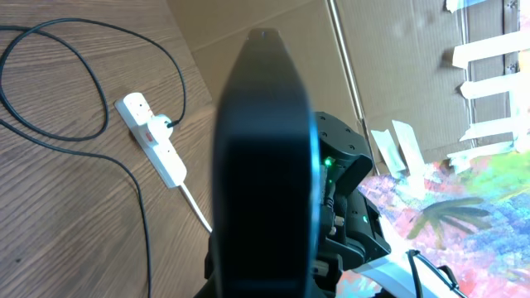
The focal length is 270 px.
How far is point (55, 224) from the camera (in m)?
0.350
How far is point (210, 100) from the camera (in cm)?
87.5
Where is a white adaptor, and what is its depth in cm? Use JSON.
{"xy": [147, 125], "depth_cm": 49.6}
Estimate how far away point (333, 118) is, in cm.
25.9
